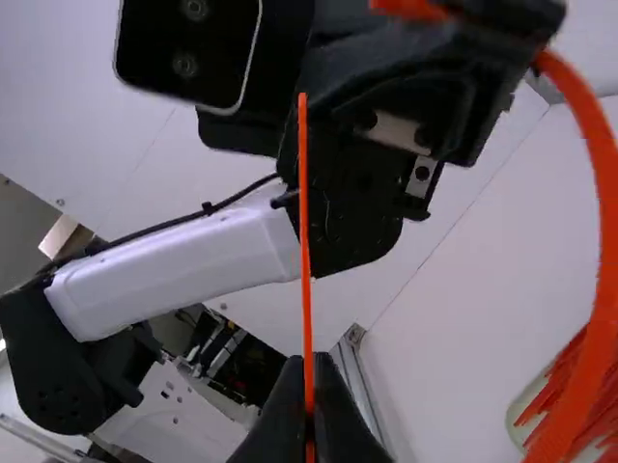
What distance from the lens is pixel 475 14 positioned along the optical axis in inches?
2.38

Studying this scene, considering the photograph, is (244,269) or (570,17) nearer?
(244,269)

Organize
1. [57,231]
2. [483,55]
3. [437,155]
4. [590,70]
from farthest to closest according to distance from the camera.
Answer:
1. [57,231]
2. [590,70]
3. [437,155]
4. [483,55]

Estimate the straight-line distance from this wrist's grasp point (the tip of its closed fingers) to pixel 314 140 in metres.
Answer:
0.081

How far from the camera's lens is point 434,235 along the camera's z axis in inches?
31.76

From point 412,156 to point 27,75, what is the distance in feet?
2.770

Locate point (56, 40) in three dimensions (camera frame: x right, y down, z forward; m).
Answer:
(-0.471, -0.365, 0.696)

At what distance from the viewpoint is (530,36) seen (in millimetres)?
62

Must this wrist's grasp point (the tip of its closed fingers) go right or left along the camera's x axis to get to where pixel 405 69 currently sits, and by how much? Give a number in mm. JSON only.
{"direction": "right", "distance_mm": 19}

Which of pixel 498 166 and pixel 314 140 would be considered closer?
pixel 314 140

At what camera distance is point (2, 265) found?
3100 millimetres

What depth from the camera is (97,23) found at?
0.692 meters

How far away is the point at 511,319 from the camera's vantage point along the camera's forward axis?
51.8cm

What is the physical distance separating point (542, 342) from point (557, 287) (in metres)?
0.079

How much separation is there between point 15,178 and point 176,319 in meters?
1.122

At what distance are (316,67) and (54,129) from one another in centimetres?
80.9

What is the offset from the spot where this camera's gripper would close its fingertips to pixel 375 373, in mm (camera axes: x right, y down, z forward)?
(123, 227, 623)

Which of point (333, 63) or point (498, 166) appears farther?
point (498, 166)

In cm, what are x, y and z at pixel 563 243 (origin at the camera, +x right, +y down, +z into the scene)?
(35.3, 1.1, 52.2)

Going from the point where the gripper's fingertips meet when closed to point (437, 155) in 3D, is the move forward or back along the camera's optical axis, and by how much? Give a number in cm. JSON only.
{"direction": "forward", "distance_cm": 3.3}

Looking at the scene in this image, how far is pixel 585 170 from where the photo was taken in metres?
0.572

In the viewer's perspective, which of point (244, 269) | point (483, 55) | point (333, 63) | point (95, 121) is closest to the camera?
point (483, 55)

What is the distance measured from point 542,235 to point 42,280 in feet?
2.028

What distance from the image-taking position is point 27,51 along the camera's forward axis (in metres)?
0.700

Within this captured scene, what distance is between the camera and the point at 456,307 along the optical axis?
0.637m

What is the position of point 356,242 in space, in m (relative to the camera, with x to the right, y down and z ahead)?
(0.027, 0.004, 0.224)

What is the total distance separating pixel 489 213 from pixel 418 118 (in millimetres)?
674
